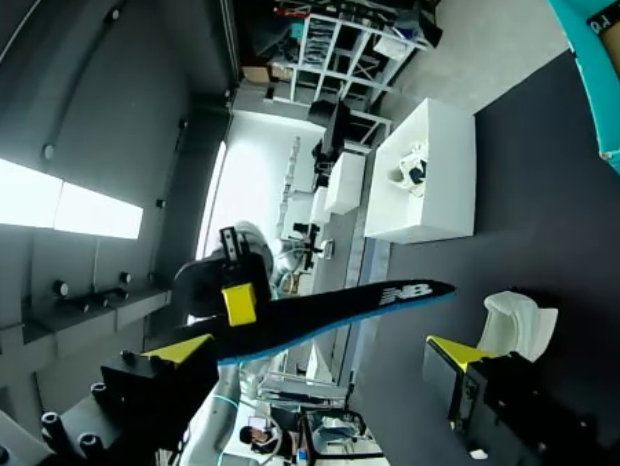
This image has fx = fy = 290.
Report the depth value at the shoe at pixel <520, 323>. (Unit: feet)
The depth is 1 ft.
Say the depth of the point at <130, 123>. (Unit: feet)
I'd estimate 10 ft.
Range to the point at <364, 32> (feet)?
Around 10 ft.
How far is the point at <331, 148> from where the picture was taken (feet)?
The point at <331, 148> sits about 12 ft away.
Compare the depth of the point at <112, 371> and the point at <210, 368>; which is closer to the camera?
Should be the point at <112, 371>.
Estimate the distance from the camera to the point at <132, 33>. (Unit: feet)
Estimated at 7 ft.
Say how far the point at <130, 123> is from the point at <210, 368>. (Unit: feet)
Best guess: 13 ft.
